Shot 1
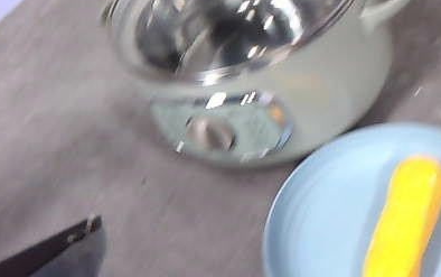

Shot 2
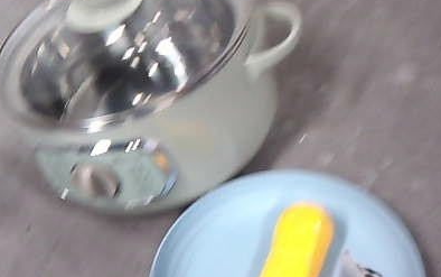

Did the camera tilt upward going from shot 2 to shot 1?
No
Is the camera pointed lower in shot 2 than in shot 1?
No
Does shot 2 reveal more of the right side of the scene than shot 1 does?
Yes
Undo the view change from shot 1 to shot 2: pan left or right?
Left
